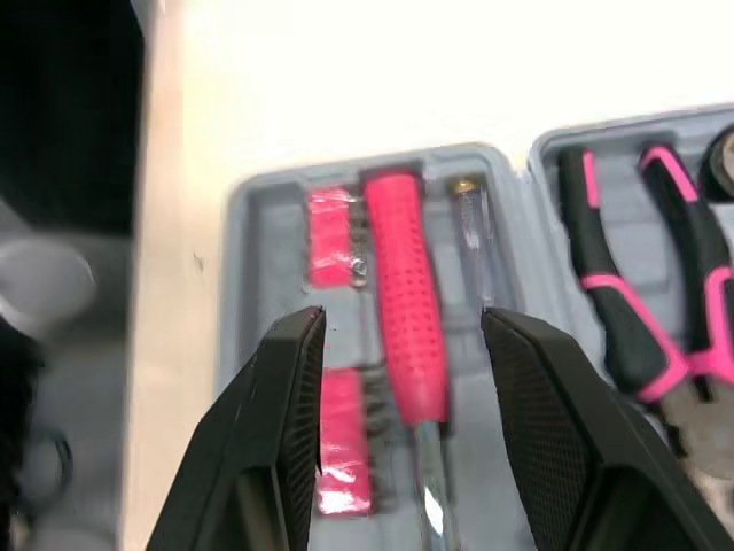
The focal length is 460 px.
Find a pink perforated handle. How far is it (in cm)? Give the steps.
Pixel: (406, 295)
Edge pixels: (388, 174), (426, 422)
Span in pixels = √((426 − 388)² + (422 − 174)²) = 251 px
Real span ≈ 10.0 cm
Depth = focal length × real span ÷ span in pixels = 460 × 10.0 ÷ 251 = 18.3 cm
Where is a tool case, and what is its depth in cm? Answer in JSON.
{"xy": [266, 286], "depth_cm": 19.2}
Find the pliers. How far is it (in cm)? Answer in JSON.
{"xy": [684, 383], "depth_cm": 14.3}
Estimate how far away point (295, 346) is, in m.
0.076
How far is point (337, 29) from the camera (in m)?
0.271
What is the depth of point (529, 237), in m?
0.174
